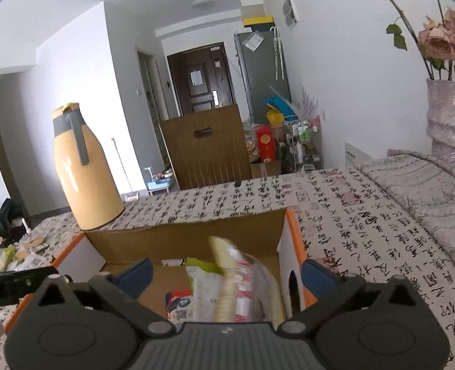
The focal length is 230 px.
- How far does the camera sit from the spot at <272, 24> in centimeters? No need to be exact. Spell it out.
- two hundred forty-one centimetres
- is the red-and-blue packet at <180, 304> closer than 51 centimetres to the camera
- yes
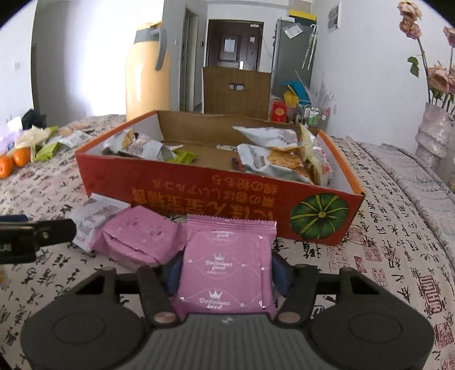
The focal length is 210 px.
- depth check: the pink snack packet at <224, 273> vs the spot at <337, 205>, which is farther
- the spot at <337, 205>
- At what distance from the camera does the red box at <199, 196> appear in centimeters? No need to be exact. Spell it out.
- twenty centimetres
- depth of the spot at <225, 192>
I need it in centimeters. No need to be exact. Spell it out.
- nineteen centimetres
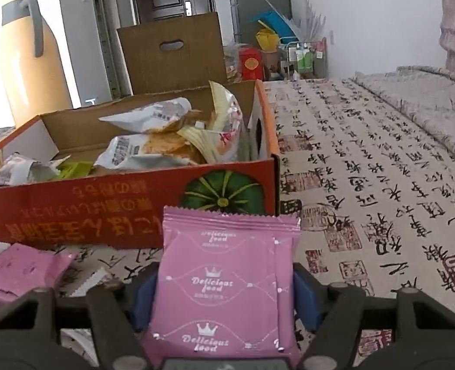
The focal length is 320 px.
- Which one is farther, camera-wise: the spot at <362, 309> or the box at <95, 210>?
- the box at <95, 210>
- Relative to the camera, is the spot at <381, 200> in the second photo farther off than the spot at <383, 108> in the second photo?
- no
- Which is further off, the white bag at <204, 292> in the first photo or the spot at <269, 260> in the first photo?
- the spot at <269, 260> in the first photo
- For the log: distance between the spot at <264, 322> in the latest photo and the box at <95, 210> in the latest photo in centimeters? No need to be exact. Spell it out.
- sixteen centimetres
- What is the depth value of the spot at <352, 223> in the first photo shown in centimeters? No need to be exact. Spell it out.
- thirty-two centimetres
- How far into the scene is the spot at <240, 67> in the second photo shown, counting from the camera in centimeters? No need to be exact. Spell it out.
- three hundred ninety-two centimetres
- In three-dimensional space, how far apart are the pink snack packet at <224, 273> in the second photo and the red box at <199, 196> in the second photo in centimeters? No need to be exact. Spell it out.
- ten centimetres
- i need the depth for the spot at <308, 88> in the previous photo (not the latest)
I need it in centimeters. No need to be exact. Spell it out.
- two hundred forty-seven centimetres
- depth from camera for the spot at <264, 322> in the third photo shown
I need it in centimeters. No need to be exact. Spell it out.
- eleven centimetres
